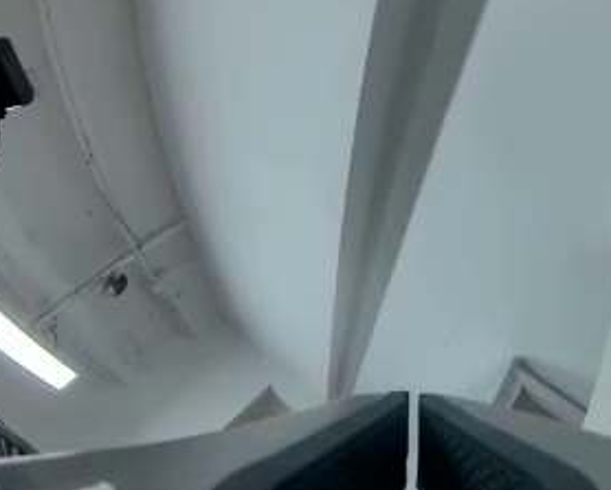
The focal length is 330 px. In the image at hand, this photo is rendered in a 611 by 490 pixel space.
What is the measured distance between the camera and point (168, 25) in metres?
1.291

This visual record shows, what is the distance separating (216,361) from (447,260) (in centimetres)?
323.6

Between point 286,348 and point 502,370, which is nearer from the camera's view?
point 502,370

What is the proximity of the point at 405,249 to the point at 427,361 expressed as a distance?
0.644 m

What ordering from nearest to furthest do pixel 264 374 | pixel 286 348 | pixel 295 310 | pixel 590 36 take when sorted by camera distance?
pixel 590 36 → pixel 295 310 → pixel 286 348 → pixel 264 374

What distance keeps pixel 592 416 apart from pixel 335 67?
0.828m

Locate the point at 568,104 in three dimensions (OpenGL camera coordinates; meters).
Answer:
(0.489, 0.281, -0.473)

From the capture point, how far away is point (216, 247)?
2369mm

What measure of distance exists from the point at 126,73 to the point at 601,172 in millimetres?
2202

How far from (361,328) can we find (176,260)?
1.833 m

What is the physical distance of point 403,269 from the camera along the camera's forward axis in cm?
116.6

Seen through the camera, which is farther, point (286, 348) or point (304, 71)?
point (286, 348)

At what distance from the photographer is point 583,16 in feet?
1.202

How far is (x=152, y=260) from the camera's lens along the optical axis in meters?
2.711

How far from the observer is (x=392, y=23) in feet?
1.946

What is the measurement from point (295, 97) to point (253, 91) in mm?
217

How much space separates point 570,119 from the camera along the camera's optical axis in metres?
0.485

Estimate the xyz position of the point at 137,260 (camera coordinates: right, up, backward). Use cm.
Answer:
(-136.7, -12.5, -273.6)

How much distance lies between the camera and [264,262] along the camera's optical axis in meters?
1.780

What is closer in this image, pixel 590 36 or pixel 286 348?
pixel 590 36

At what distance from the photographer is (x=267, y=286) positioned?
6.479 feet

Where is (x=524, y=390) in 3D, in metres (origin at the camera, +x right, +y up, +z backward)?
(0.689, -0.500, -0.884)

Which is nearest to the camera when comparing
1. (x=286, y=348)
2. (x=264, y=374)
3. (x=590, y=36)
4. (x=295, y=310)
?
(x=590, y=36)
